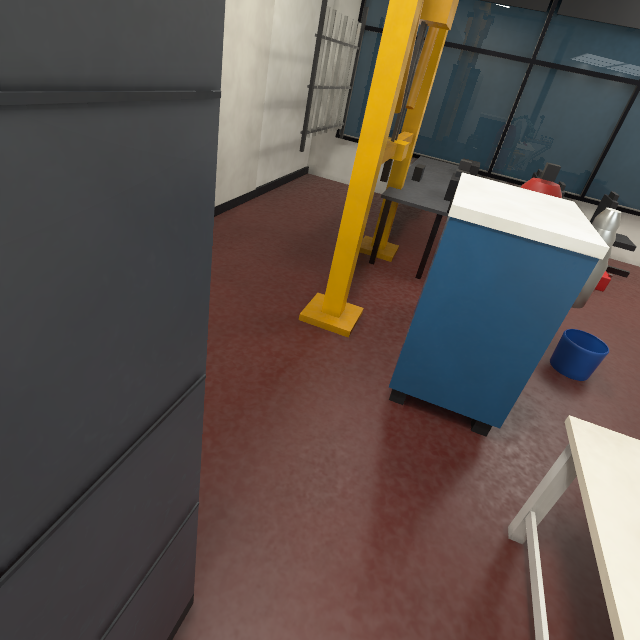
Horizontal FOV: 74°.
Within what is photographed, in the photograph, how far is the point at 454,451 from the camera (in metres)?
2.57

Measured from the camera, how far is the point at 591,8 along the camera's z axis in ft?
17.62

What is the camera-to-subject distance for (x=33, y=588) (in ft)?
2.20

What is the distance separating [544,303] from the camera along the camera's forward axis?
2.18 m

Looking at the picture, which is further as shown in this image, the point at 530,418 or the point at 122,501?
the point at 530,418

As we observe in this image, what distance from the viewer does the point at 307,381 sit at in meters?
2.86

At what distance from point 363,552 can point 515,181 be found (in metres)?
6.31

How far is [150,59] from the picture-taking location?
1.765ft

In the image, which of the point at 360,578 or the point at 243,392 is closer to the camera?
the point at 360,578

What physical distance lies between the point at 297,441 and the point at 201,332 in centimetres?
162.6

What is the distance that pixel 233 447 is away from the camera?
2.29 m

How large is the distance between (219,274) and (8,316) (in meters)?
3.49

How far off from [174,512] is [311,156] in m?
7.25

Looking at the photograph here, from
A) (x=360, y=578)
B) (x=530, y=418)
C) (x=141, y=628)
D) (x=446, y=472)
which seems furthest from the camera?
(x=530, y=418)

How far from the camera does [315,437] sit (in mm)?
2458

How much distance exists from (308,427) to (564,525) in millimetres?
1476

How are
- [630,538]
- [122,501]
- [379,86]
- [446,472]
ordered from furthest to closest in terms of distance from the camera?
[379,86] → [446,472] → [630,538] → [122,501]

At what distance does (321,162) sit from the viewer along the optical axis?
751.2cm

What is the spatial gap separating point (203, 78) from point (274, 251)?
3.92m

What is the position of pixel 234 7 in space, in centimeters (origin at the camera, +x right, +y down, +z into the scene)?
(-83.3, -304.6, 411.5)

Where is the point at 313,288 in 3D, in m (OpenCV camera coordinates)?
(-0.062, -0.298, 3.996)

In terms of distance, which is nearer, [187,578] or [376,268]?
[187,578]

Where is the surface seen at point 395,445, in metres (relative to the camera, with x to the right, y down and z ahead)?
(0.451, 0.749, 2.521)
